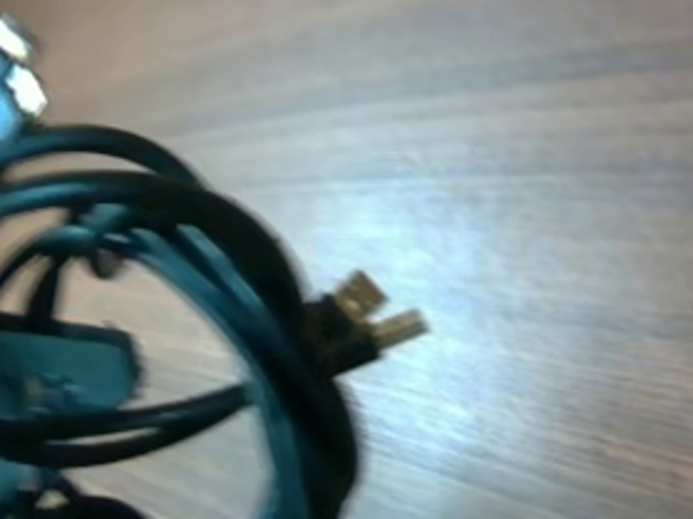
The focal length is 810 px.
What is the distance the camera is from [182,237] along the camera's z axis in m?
0.14

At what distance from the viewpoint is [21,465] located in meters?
0.18

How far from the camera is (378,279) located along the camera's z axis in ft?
1.24

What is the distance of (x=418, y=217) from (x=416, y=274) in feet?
0.09

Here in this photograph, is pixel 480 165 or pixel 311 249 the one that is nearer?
pixel 480 165

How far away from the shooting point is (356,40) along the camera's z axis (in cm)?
43.5

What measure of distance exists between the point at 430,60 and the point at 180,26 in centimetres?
22.6

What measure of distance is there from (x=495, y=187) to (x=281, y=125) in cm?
14.7

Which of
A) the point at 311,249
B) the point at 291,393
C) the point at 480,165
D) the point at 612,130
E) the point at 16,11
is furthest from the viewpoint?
the point at 16,11

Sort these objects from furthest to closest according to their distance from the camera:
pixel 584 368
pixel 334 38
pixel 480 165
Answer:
pixel 334 38 → pixel 480 165 → pixel 584 368

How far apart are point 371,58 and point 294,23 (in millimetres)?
71

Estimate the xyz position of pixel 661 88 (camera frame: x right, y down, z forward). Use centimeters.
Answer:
(11.6, -6.4, 32.3)

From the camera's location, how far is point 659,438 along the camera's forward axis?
11.27 inches

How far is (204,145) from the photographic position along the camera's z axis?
492 millimetres

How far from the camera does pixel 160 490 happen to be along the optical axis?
0.43 meters

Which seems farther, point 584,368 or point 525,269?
point 525,269

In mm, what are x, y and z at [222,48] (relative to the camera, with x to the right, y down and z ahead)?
(-80, -134, 510)

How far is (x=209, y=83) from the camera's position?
50.9cm

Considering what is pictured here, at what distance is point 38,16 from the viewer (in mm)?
708

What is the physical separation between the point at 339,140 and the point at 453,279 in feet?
0.36

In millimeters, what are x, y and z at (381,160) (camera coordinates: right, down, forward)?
(15, -48, 399)

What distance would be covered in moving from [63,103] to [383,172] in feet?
1.15

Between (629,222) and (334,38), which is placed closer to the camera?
(629,222)
